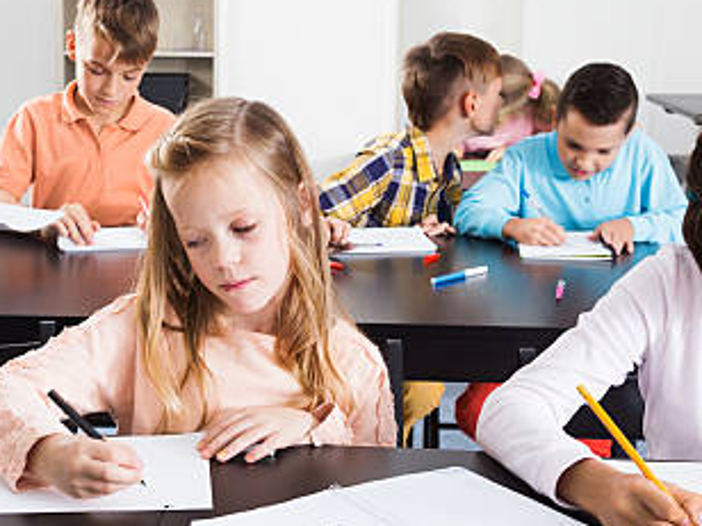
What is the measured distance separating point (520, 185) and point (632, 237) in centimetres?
34

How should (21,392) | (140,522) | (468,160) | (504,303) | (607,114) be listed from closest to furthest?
(140,522)
(21,392)
(504,303)
(607,114)
(468,160)

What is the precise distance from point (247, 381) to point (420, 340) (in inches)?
18.8

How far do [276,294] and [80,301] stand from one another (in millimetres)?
562

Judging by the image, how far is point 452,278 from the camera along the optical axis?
7.11 feet

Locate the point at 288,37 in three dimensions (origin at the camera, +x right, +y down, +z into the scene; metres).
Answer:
(-0.23, -0.84, 4.50)

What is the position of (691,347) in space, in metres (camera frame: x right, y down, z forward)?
(0.41, 0.10, 1.48)

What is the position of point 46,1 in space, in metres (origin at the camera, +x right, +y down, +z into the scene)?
(-1.51, -1.30, 5.98)

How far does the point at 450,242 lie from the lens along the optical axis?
2557mm

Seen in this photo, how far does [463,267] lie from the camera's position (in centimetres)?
230

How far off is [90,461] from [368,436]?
1.49 ft

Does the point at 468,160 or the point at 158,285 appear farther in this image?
the point at 468,160

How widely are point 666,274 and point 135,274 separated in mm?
1003

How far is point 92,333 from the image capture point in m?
1.50

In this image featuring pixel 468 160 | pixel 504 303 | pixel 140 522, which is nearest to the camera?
pixel 140 522

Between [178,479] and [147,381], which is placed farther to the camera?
[147,381]

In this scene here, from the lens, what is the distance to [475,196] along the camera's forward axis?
104 inches

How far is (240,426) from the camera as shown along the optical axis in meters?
1.26

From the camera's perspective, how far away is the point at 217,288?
144 cm

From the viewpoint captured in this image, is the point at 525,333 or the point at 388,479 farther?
the point at 525,333

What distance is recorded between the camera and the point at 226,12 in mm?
5658

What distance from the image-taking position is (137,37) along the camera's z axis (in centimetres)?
257

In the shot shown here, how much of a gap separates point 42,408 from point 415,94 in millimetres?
1722
